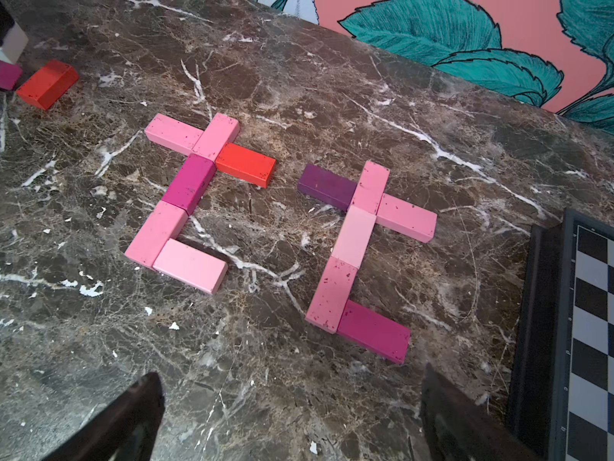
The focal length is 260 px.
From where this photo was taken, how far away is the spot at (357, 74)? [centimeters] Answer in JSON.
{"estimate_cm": 37.9}

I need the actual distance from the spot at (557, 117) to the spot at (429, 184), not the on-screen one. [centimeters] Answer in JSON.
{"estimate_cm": 24.0}

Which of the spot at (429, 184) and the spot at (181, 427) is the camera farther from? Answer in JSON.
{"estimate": "spot at (429, 184)"}

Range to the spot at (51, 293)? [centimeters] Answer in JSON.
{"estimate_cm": 21.7}

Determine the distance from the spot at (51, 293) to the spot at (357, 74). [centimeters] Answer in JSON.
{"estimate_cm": 43.0}

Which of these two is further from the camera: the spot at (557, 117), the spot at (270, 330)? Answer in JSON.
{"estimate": "spot at (557, 117)"}

